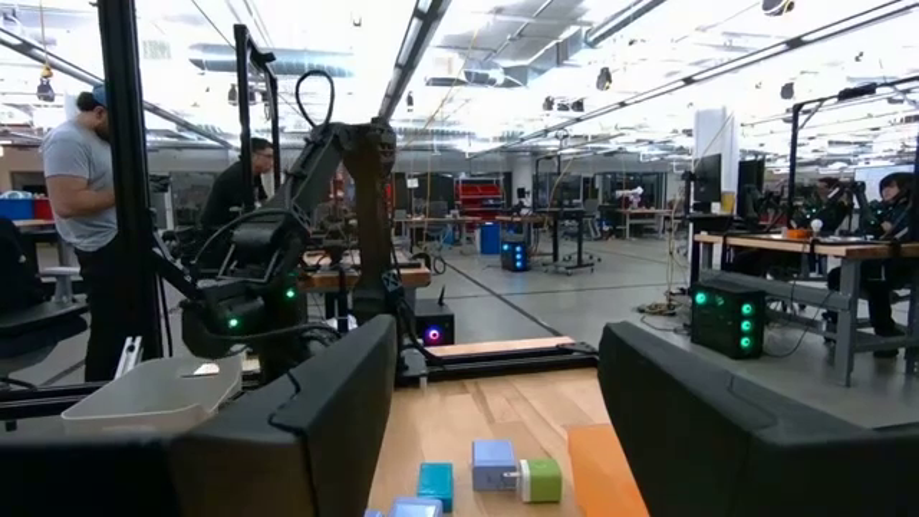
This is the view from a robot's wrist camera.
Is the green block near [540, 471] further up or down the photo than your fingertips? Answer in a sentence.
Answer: In the photo, the green block near [540, 471] appears further down.
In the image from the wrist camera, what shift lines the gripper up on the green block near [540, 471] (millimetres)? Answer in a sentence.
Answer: Lining the jaws up with the green block near [540, 471] requires a translation of 71 millimeters right and 306 millimeters down.
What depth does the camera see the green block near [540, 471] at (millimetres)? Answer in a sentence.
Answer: The distance between the lens and the green block near [540, 471] is 459 millimeters.
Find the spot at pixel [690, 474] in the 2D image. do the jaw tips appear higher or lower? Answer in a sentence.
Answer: The jaw tips are higher in the 2D image.
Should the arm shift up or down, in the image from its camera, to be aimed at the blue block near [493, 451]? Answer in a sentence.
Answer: To point straight at the blue block near [493, 451], the robot's hand shifts in its camera picture down.
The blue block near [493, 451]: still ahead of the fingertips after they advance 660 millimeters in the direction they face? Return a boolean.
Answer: false
